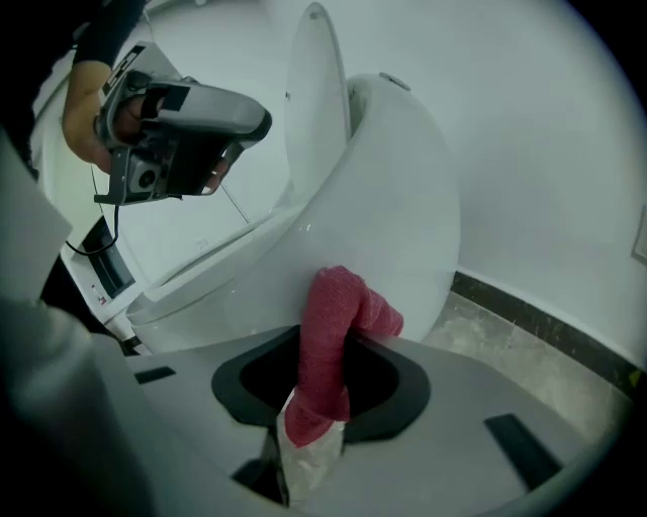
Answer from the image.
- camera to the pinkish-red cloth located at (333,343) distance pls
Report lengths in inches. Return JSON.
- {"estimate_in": 3}
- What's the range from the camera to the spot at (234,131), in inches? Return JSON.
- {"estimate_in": 3}
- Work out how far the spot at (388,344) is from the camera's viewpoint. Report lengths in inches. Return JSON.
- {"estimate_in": 3}
